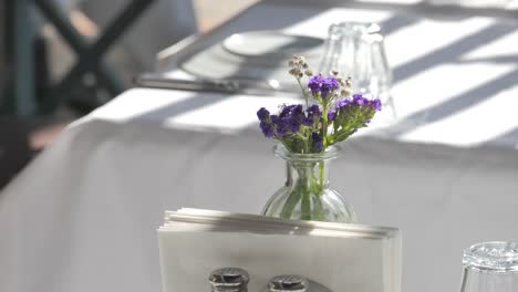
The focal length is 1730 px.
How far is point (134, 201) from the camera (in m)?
1.787
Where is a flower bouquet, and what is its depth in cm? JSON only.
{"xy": [314, 143], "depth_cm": 128.7}
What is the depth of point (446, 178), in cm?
170.3
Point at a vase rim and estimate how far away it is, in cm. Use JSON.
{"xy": [307, 156], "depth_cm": 129.0}
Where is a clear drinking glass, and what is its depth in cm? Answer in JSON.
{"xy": [360, 59], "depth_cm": 188.3}
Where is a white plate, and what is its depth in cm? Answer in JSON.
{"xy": [270, 44], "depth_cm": 211.5}
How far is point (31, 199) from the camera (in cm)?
181.1
